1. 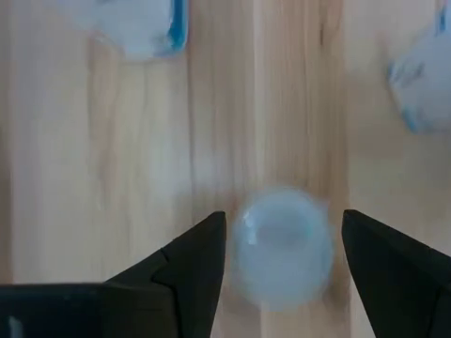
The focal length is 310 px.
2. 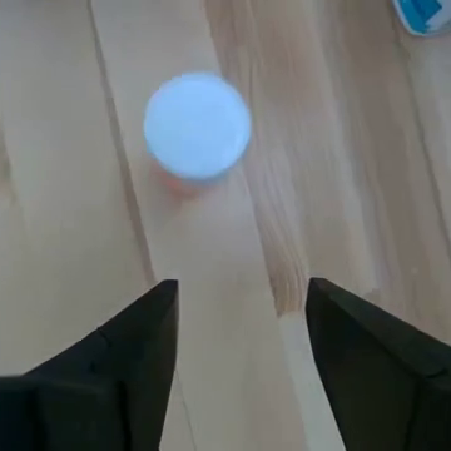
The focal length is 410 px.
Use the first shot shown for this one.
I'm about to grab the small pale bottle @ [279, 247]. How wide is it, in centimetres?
4.7 centimetres
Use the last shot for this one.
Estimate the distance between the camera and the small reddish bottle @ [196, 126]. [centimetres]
9.9 centimetres
